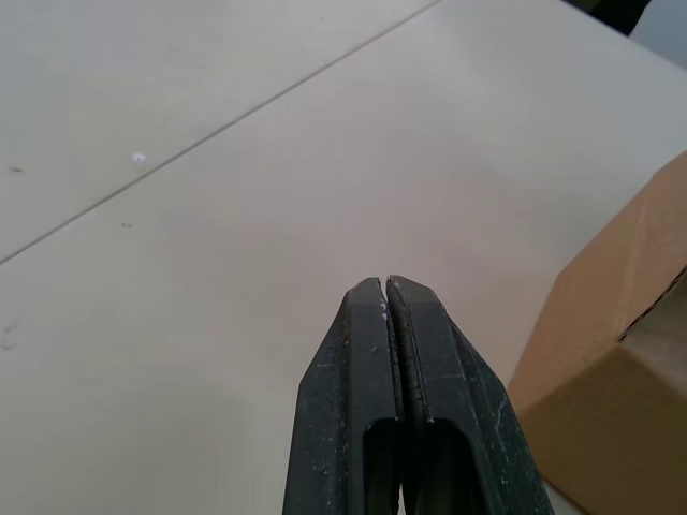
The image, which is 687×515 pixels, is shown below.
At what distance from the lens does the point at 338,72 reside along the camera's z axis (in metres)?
0.30

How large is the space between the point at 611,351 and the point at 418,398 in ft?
0.24

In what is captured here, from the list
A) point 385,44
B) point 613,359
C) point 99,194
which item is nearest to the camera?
point 613,359

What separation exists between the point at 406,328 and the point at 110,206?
0.18 meters

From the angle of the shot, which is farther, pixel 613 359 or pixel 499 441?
pixel 613 359

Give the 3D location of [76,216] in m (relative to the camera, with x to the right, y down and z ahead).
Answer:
(-0.122, -0.018, 0.191)

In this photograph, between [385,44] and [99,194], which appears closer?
[99,194]

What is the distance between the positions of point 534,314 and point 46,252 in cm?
22.3

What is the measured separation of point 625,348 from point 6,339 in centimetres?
19.8

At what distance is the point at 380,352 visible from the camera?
0.07 metres

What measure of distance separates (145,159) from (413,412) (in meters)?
0.21

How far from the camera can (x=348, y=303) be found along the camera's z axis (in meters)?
0.08

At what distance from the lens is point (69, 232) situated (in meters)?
0.18

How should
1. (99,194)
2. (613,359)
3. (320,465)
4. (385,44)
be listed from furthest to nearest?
(385,44) > (99,194) > (613,359) > (320,465)

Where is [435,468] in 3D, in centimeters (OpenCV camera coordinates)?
(1.3, 3.0, 6.0)

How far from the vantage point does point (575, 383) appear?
0.379ft

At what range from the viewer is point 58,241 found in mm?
180

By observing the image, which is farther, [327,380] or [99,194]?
[99,194]

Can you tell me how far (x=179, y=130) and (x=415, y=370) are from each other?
22.0 centimetres

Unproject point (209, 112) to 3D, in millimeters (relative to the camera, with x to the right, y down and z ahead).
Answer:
(-80, -86, 251)

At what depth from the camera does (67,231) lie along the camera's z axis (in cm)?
18.4

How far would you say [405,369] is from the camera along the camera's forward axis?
66 millimetres

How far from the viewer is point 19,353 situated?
15.0 cm
